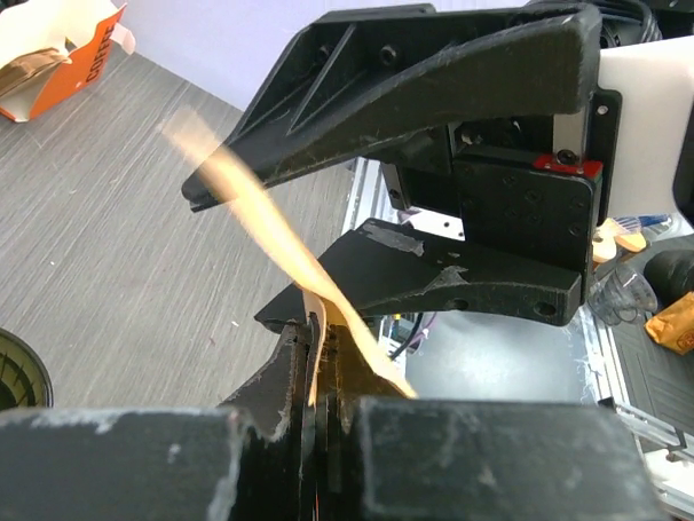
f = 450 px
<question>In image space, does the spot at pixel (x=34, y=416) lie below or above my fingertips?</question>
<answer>below</answer>
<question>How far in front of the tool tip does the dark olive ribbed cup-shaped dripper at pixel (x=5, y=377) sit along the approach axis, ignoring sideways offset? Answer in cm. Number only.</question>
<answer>3.9</answer>
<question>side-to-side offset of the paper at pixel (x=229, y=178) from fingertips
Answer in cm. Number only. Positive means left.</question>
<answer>+2.6</answer>
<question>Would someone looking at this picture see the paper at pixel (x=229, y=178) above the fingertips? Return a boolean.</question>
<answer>true</answer>
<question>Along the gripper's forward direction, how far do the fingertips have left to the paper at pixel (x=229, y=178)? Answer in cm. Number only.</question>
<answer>2.8</answer>
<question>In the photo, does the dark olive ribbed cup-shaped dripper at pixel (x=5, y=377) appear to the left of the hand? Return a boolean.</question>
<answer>true</answer>
